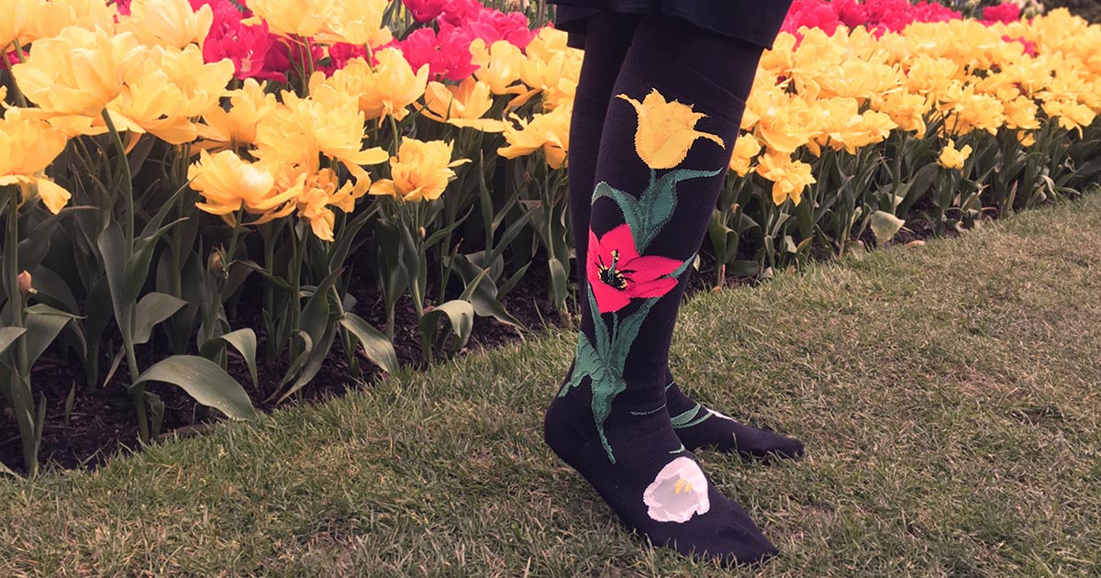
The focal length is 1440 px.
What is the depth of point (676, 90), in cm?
109.1
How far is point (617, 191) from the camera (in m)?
1.118
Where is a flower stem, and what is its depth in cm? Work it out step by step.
Position in the image: (125, 178)
Opposite edges: (105, 108), (132, 243)
Size in the image = sqrt((132 - 105)**2 + (243 - 108)**2) = 138 px
True size ~ 11.9 cm
Distance = focal length * true size / size in the image = 1440 * 11.9 / 138 = 124.2 cm
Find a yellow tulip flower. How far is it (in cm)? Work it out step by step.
Position in the image: (317, 132)
Opposite edges: (260, 121), (385, 152)
Size in the image = sqrt((385 - 260)**2 + (152 - 121)**2) = 129 px
True size ~ 11.7 cm
Distance = focal length * true size / size in the image = 1440 * 11.7 / 129 = 130.6 cm
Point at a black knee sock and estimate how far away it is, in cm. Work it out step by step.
Position in the image: (646, 298)
Opposite edges: (642, 532), (660, 21)
Size in the image = sqrt((660 - 642)**2 + (532 - 21)**2) = 511 px
True size ~ 40.7 cm
Distance = focal length * true size / size in the image = 1440 * 40.7 / 511 = 114.7 cm
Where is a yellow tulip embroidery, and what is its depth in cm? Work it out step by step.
Position in the image: (665, 130)
Opposite edges: (617, 94), (725, 145)
Size in the image = sqrt((725 - 617)**2 + (145 - 94)**2) = 119 px
True size ~ 9.0 cm
Distance = focal length * true size / size in the image = 1440 * 9.0 / 119 = 108.9 cm
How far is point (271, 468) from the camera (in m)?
1.263
